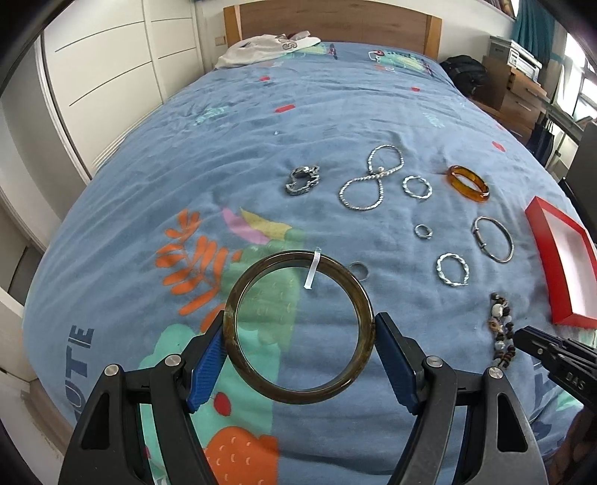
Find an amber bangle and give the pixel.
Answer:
(468, 184)

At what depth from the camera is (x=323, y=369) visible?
0.520 feet

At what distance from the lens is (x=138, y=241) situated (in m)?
0.238

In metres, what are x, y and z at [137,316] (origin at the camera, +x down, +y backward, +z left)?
(0.066, -0.187, 0.172)

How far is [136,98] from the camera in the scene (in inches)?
29.13

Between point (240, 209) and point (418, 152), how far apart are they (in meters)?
0.284

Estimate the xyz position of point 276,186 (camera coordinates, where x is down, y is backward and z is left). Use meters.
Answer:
(-0.082, -0.270, 0.032)

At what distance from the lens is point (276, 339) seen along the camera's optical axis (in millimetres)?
174

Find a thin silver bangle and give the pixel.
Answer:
(493,239)

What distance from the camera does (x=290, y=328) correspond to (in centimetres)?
17.9

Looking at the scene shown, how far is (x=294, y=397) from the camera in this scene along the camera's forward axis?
0.085 metres

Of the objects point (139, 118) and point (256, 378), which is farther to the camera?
point (139, 118)

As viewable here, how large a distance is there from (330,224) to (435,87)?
100.1 centimetres

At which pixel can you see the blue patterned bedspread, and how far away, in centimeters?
(149,179), 30.3 centimeters

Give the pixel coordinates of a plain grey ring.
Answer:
(359, 269)

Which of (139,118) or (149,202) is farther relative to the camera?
(139,118)

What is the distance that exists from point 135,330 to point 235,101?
0.559 metres

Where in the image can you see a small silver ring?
(424, 231)

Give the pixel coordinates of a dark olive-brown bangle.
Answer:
(299, 328)

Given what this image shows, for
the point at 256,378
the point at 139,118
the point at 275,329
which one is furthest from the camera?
the point at 139,118

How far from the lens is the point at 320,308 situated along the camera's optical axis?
188 millimetres

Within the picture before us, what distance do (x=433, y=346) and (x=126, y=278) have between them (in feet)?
1.071

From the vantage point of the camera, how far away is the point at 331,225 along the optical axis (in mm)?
233
